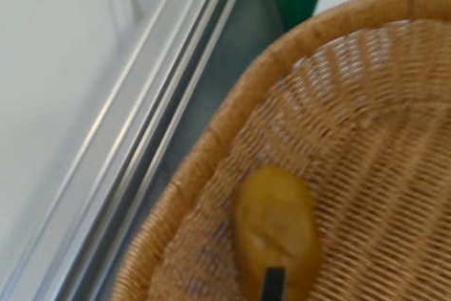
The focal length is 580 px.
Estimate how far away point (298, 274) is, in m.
0.34
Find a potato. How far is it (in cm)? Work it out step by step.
Position in the image: (274, 226)
Endpoints: (234, 239), (319, 236)
Apparent size = √((319 − 234)² + (239 − 236)²) = 85 px
Physical size ≈ 5.2 cm
Distance = focal length × physical size / apparent size = 580 × 5.2 / 85 = 35.5 cm
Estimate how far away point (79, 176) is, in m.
0.51
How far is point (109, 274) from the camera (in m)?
0.50
